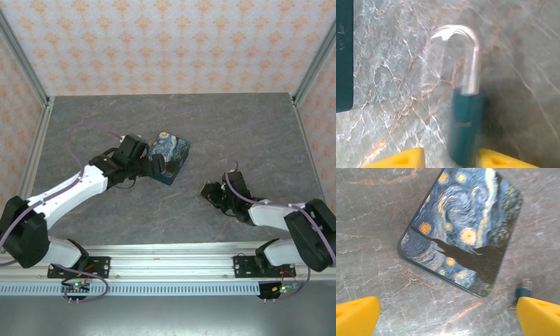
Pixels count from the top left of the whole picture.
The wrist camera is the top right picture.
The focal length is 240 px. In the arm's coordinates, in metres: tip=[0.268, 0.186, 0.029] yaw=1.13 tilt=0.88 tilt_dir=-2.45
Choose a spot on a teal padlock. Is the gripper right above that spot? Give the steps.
Teal padlock: pixel (466, 124)
Where the gripper would land: (455, 159)
Offset right in the picture ≈ 0.007 m
Offset up in the picture ≈ 0.016 m
Picture right, in the arm's axes = (cos(yaw), sin(yaw)) = (cos(1.13), sin(1.13)) = (0.427, 0.904)
Picture up, in the arm's axes = (-sin(yaw), cos(yaw)) = (-0.904, 0.427)
Move = offset right × picture right + offset up × picture up = 0.007 × (0.427, 0.904) + 0.016 × (-0.904, 0.427) = (-0.011, 0.013) m
Goal = tip + move = (0.268, 0.186) + (-0.011, 0.013) = (0.257, 0.199) m
Length of the move = √((-0.011)² + 0.013²) = 0.017 m
Lined up (within 0.02 m)? 0.017 < 0.02, so yes
